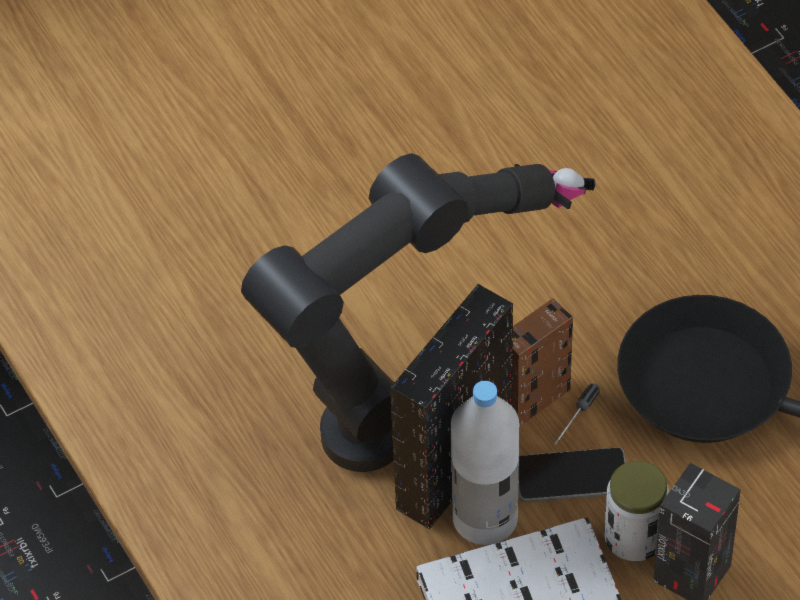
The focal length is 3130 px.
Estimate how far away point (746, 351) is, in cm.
436.0
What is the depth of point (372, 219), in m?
3.969
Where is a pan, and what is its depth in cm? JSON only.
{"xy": [705, 368], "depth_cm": 434.6}
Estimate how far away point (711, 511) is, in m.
3.990
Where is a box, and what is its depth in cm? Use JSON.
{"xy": [696, 534], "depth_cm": 399.8}
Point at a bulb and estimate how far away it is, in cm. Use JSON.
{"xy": [573, 179], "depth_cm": 418.3}
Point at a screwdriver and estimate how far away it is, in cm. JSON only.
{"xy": [583, 403], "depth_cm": 430.2}
